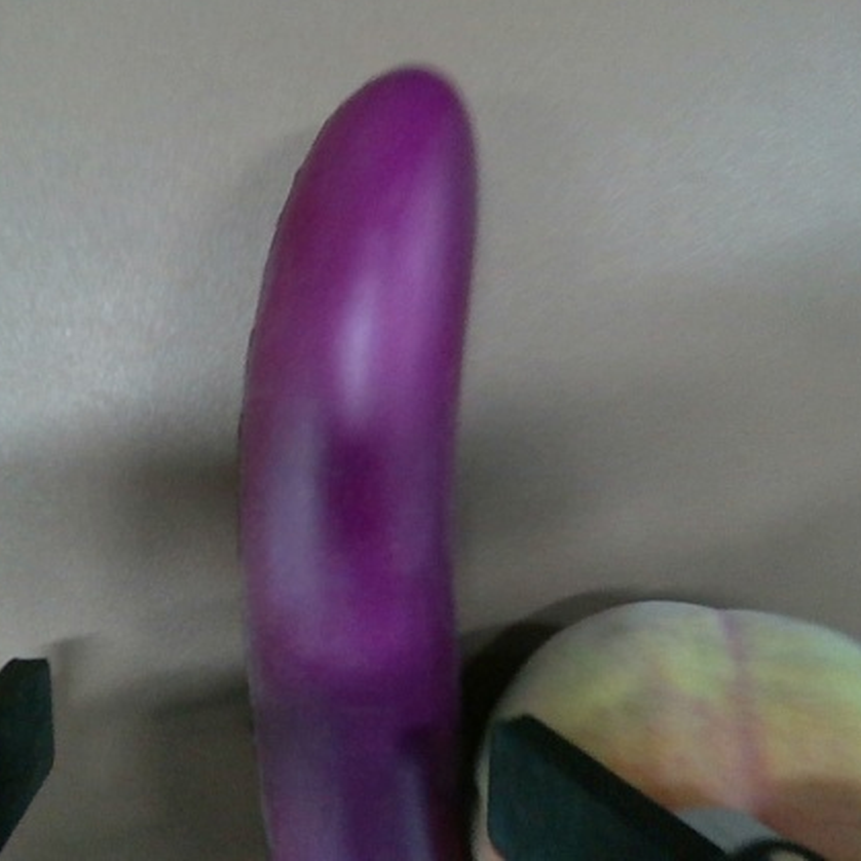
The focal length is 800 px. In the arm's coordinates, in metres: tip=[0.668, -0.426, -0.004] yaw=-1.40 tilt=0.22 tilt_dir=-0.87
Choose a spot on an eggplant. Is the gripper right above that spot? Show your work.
Eggplant: pixel (360, 494)
Spot straight below the gripper: (287, 677)
Error right in the picture ≈ 0.009 m
Error up in the picture ≈ 0.042 m
Picture right, in the arm's axes = (cos(yaw), sin(yaw)) = (cos(-1.40), sin(-1.40)) = (0.170, -0.985)
Picture up, in the arm's axes = (-sin(yaw), cos(yaw)) = (0.985, 0.170)
Move = error right * picture right + error up * picture up = 0.009 * (0.170, -0.985) + 0.042 * (0.985, 0.170) = (0.043, -0.002) m
Goal = tip + move = (0.668, -0.426) + (0.043, -0.002) = (0.711, -0.428) m
Length of the move = sqrt(0.043^2 + (-0.002)^2) = 0.043 m
Lined up (within 0.02 m)? 0.043 >= 0.02, so no
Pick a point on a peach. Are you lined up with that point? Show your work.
Peach: pixel (742, 720)
Spot straight below the gripper: (287, 677)
Error right in the picture ≈ 0.075 m
Error up in the picture ≈ 0.001 m
Picture right, in the arm's axes = (cos(yaw), sin(yaw)) = (cos(-1.40), sin(-1.40)) = (0.170, -0.985)
Picture up, in the arm's axes = (-sin(yaw), cos(yaw)) = (0.985, 0.170)
Move = error right * picture right + error up * picture up = 0.075 * (0.170, -0.985) + 0.001 * (0.985, 0.170) = (0.014, -0.074) m
Goal = tip + move = (0.668, -0.426) + (0.014, -0.074) = (0.682, -0.500) m
Length of the move = sqrt(0.014^2 + (-0.074)^2) = 0.075 m
Lined up (within 0.02 m)? 0.075 >= 0.02, so no
